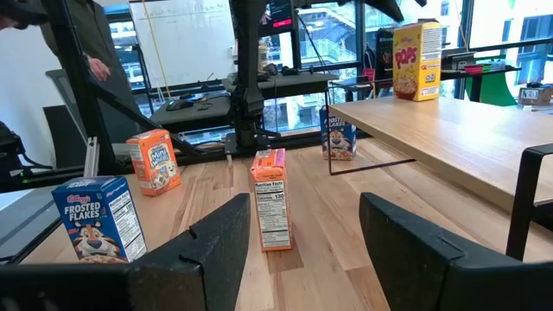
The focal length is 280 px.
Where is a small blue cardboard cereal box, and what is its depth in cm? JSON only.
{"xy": [92, 199], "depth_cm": 33.4}
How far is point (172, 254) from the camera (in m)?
0.062
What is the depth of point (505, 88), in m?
2.929
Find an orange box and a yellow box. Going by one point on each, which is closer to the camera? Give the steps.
Orange box: pixel (152, 155), depth ≈ 56.5 cm
Yellow box: pixel (417, 38), depth ≈ 45.0 cm
Comparison: 45.0 < 56.5
Answer: yellow box
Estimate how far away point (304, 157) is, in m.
0.708
